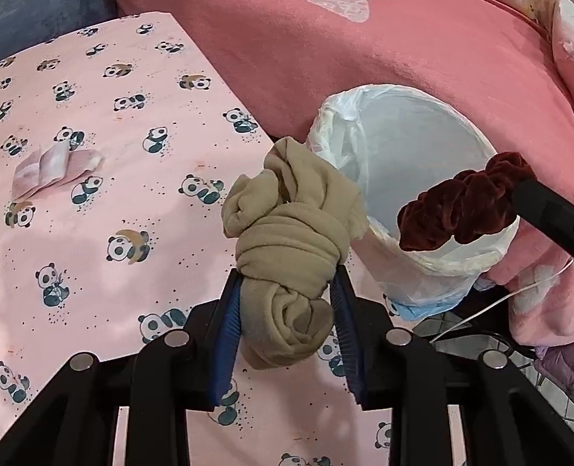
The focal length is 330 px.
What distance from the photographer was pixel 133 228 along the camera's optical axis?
231 mm

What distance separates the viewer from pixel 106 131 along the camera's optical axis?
0.266 metres

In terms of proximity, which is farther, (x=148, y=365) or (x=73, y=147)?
(x=73, y=147)

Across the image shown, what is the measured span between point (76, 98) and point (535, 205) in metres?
0.396

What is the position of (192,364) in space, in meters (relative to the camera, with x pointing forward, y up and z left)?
(0.076, -0.034, 0.024)

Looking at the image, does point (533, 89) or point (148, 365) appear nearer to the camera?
point (148, 365)

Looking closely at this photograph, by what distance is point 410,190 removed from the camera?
47.2 centimetres

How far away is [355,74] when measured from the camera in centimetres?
39.5

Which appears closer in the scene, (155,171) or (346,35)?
(155,171)

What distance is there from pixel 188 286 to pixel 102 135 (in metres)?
0.171

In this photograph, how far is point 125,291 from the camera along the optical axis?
0.688 ft

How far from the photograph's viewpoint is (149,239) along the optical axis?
230mm

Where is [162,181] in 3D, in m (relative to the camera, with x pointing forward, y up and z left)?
(0.255, 0.041, 0.103)

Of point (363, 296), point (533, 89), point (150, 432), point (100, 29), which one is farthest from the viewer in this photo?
point (533, 89)

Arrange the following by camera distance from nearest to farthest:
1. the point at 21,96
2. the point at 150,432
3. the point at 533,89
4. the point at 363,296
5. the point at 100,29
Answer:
the point at 150,432
the point at 363,296
the point at 21,96
the point at 100,29
the point at 533,89

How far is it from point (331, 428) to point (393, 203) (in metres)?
0.384

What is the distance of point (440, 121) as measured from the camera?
0.376 metres

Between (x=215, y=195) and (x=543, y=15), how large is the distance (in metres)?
1.040

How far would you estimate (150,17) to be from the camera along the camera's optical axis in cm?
37.5

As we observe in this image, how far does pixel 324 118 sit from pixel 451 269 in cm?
18.4

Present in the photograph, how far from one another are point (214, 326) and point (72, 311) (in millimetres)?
171

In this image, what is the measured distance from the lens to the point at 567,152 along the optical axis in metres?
0.359

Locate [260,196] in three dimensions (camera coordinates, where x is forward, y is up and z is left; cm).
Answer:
(12.4, 1.4, 1.0)
